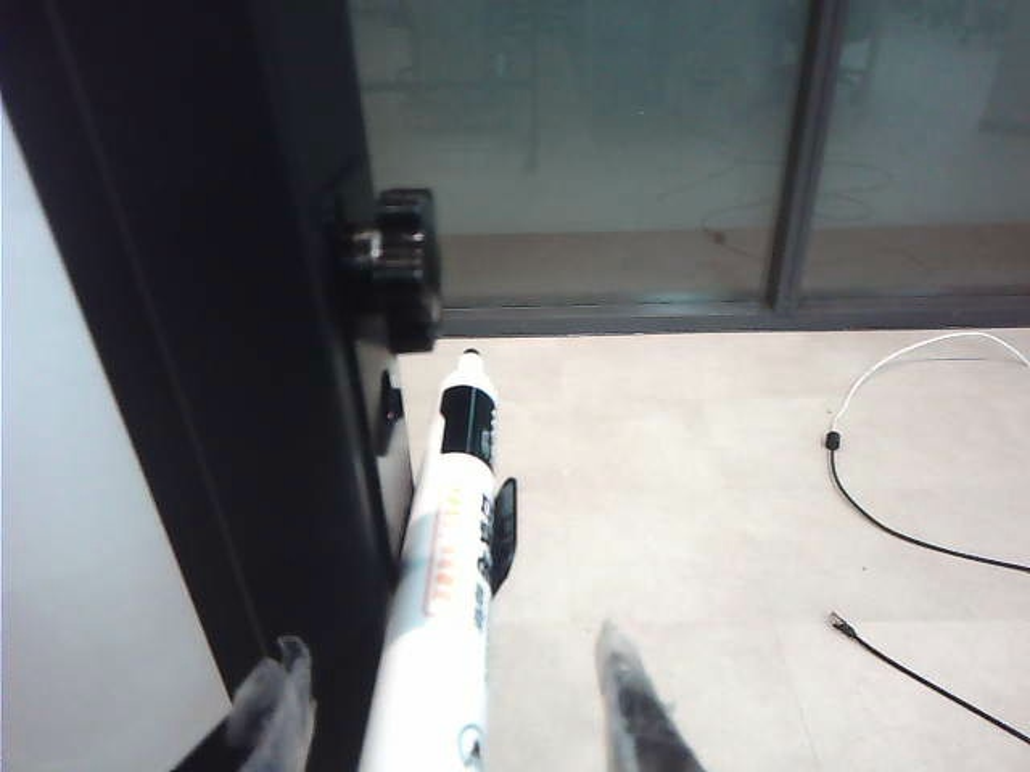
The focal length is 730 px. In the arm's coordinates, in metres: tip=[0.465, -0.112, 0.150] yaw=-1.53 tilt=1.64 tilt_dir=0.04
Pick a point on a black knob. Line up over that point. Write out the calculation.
Black knob: at (391, 267)
Where the gripper would land: (456, 670)
Gap right in the image ~ -0.007 m
Gap up in the image ~ 0.020 m
Image right, in the arm's axes = (cos(yaw), sin(yaw)) = (cos(-1.53), sin(-1.53)) = (0.041, -0.999)
Image up, in the arm's axes = (-sin(yaw), cos(yaw)) = (0.999, 0.041)
Move = gap right * image right + gap up * image up = -0.007 * (0.041, -0.999) + 0.020 * (0.999, 0.041) = (0.020, 0.008) m
Target = tip + move = (0.465, -0.112) + (0.020, 0.008) = (0.485, -0.104) m
Length of the move = sqrt(0.020**2 + 0.008**2) = 0.022 m
Lined up before the move (within 0.02 m)? 0.022 >= 0.02, so no
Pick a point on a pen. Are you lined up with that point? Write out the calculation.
Pen: at (446, 546)
Where the gripper would land: (456, 670)
Gap right in the image ~ -0.004 m
Gap up in the image ~ 0.023 m
Image right, in the arm's axes = (cos(yaw), sin(yaw)) = (cos(-1.53), sin(-1.53)) = (0.041, -0.999)
Image up, in the arm's axes = (-sin(yaw), cos(yaw)) = (0.999, 0.041)
Move = gap right * image right + gap up * image up = -0.004 * (0.041, -0.999) + 0.023 * (0.999, 0.041) = (0.023, 0.005) m
Target = tip + move = (0.465, -0.112) + (0.023, 0.005) = (0.488, -0.107) m
Length of the move = sqrt(0.023**2 + 0.005**2) = 0.024 m
Lined up (within 0.02 m)? 0.024 >= 0.02, so no
